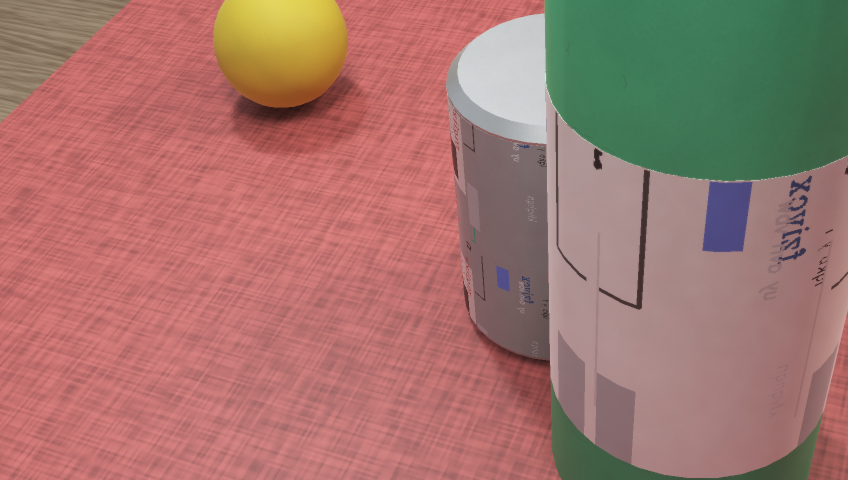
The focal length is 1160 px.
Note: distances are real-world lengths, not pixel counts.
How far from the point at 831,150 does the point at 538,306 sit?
0.16 metres

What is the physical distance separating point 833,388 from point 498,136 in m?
0.16

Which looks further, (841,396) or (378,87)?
(378,87)

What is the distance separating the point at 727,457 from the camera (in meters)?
0.34

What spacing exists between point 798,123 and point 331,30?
315mm

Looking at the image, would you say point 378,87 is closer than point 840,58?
No

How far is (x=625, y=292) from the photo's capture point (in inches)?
11.94

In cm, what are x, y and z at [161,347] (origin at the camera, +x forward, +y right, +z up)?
(45.7, -10.4, -4.2)

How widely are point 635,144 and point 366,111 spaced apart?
0.30 m

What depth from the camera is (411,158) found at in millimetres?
532

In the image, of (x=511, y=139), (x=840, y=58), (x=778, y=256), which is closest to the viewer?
(x=840, y=58)

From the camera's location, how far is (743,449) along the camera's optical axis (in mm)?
335

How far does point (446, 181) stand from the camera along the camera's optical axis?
0.52 meters

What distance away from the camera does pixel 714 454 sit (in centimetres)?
33.6

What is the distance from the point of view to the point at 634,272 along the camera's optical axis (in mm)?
297

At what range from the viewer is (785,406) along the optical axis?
0.33 m

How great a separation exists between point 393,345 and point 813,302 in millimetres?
186

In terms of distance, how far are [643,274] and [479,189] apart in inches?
4.12

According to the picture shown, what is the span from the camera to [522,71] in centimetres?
38.4

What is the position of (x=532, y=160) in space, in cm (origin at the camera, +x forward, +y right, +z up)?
(36.7, 3.4, 2.5)

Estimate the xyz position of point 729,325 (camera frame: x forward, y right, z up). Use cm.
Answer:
(29.9, 7.9, -2.2)

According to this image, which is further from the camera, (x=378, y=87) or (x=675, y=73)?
(x=378, y=87)

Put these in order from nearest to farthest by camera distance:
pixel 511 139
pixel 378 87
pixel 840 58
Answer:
pixel 840 58
pixel 511 139
pixel 378 87
